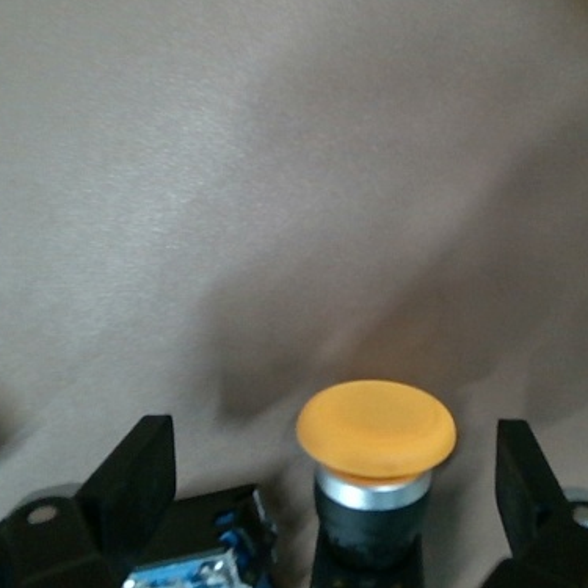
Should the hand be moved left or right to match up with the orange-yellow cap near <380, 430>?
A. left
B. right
B.

